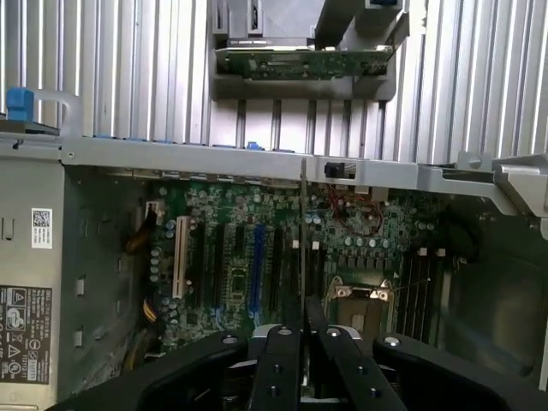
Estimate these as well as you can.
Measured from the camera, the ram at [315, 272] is 0.364 metres away.
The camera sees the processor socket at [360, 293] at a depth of 0.369 metres.
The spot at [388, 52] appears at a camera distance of 0.292 metres.
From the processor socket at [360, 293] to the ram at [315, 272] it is 0.055 metres.
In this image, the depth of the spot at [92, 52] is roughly 0.362 metres.
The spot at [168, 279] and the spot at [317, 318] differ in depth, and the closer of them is the spot at [317, 318].
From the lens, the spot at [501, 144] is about 0.388 metres away.
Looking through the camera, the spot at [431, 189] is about 0.230 metres away.
